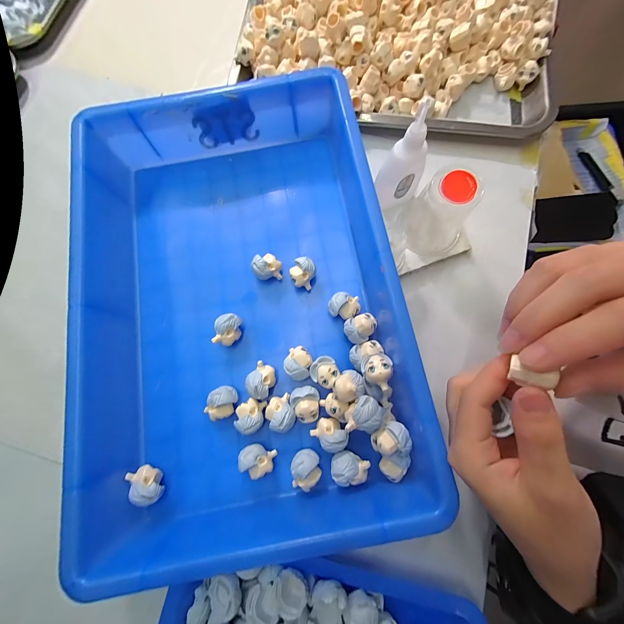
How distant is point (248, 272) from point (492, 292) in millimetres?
236

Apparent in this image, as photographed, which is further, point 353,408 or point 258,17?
point 258,17

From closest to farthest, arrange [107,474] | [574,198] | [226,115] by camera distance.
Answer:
[107,474]
[226,115]
[574,198]

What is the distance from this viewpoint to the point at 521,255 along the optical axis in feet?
0.89

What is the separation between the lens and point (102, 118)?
0.24m

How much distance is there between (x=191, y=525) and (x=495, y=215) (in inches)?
15.24

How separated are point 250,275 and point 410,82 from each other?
258 millimetres

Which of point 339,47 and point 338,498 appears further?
point 339,47

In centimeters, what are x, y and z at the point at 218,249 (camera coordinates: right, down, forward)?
(-9.4, -6.3, 27.1)

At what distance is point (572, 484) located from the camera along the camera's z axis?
129 millimetres

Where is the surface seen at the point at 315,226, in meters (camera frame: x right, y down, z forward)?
(0.004, -0.086, 0.272)

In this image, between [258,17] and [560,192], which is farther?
[560,192]

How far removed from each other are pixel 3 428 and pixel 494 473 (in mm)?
397

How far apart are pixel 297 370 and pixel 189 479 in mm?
127

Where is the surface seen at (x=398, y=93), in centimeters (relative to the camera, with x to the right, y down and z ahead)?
(9.4, -23.7, 29.3)

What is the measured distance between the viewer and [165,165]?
0.29m

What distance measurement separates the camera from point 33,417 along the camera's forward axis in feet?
0.83

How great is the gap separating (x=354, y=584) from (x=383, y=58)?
457 millimetres

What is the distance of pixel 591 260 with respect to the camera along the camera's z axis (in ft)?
0.46

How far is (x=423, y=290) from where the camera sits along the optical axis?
261 mm

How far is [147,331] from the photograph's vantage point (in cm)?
25.7

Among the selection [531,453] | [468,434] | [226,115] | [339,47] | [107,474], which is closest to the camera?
[531,453]

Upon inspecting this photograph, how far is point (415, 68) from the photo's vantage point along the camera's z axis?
286 millimetres
